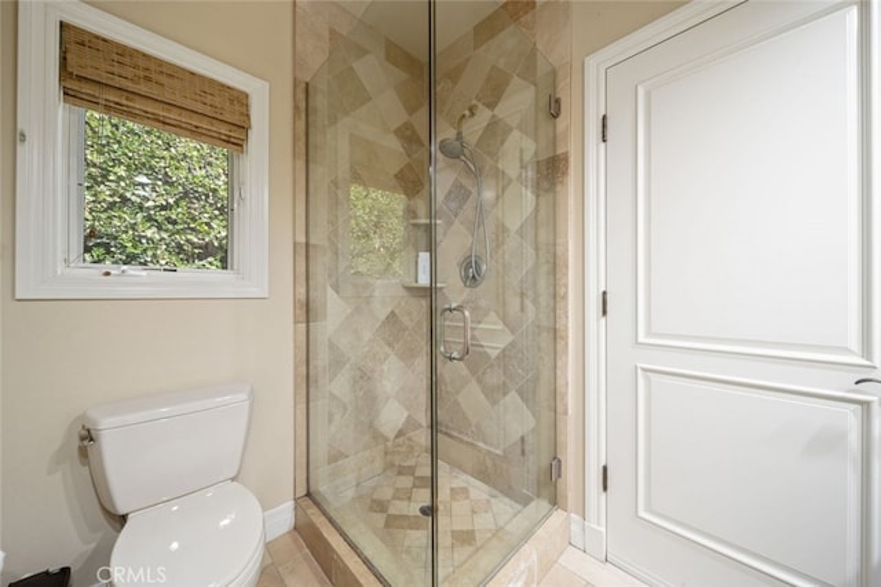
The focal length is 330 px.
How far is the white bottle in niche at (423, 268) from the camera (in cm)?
148.7
